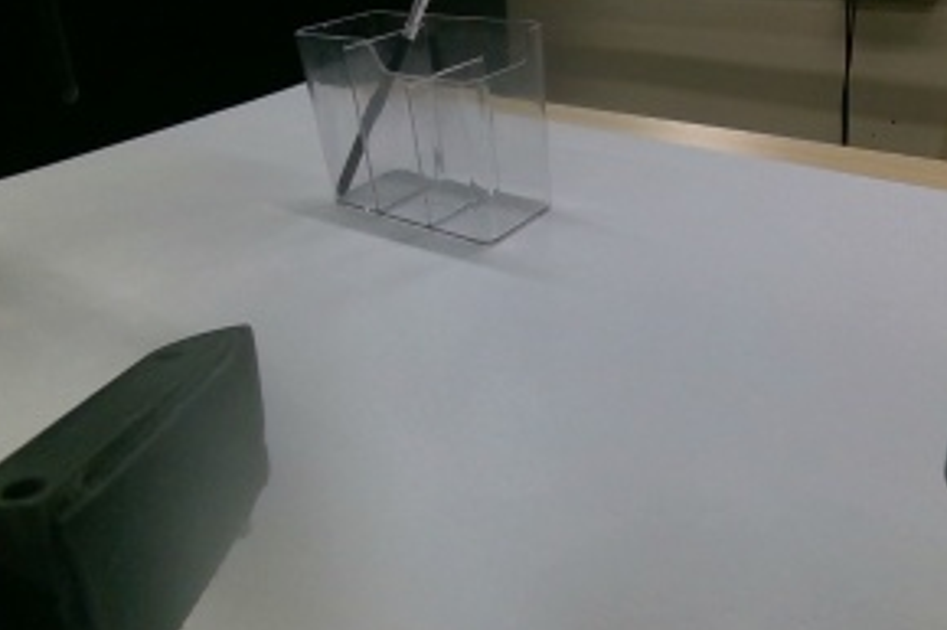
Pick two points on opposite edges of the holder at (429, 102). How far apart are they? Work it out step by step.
Physical span: about 11.0 cm
Edges: (419, 34), (431, 227)
Apparent span = sqrt((431 - 419)^2 + (227 - 34)^2) = 193 px
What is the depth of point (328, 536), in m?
0.216
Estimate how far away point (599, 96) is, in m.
1.715
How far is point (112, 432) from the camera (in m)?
0.064
